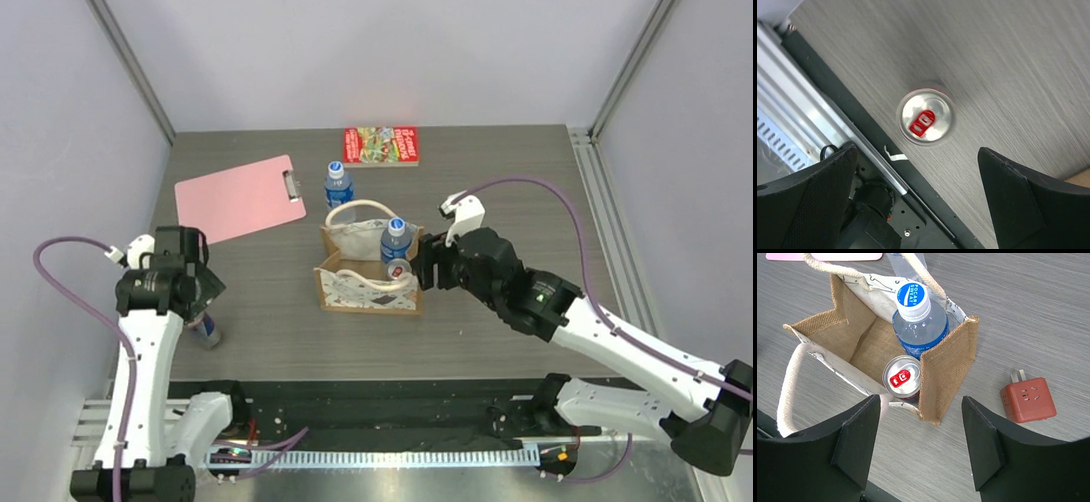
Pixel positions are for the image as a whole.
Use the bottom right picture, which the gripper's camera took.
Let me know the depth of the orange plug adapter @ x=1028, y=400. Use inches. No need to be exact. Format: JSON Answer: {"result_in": 11}
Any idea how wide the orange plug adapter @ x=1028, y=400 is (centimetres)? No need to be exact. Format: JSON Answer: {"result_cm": 7}
